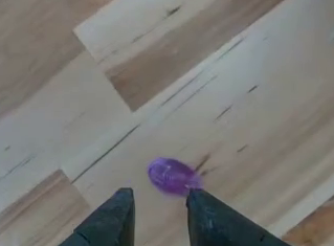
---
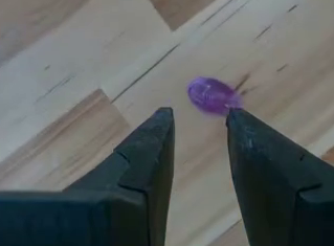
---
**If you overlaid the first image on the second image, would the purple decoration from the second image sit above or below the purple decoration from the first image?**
Above

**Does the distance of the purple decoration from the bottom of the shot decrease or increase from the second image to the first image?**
Decrease

